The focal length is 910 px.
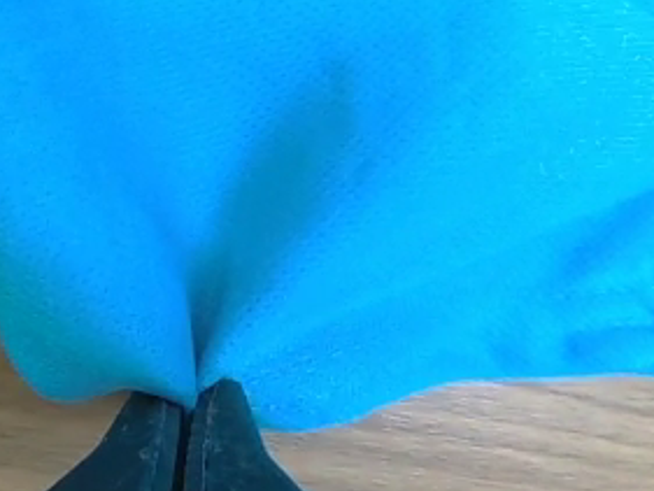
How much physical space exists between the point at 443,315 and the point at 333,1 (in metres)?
0.06

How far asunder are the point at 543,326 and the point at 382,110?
5.4 centimetres

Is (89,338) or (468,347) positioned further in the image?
(468,347)

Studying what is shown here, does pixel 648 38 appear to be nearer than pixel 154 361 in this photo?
No

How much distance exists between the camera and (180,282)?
14.9 cm

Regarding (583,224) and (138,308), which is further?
(583,224)

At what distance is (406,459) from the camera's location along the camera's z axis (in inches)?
7.08

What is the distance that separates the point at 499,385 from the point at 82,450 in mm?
81

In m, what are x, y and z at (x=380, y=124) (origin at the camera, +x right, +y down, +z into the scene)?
(0.008, -0.019, 0.151)

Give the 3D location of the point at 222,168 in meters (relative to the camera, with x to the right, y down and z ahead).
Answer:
(-0.017, -0.013, 0.150)

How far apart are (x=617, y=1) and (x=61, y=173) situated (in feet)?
0.31

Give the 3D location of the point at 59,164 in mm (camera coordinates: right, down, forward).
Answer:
(-40, -12, 134)

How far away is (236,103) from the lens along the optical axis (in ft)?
0.48

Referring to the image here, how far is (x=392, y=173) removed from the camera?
0.15 m

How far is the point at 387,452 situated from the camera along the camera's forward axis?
7.02 inches

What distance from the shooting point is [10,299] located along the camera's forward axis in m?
0.14

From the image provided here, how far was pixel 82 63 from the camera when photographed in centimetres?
13.6

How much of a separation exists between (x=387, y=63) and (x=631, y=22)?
0.04 meters

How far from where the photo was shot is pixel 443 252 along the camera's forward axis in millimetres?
159

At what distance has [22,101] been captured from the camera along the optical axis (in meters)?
0.13

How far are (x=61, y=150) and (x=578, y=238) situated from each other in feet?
0.31
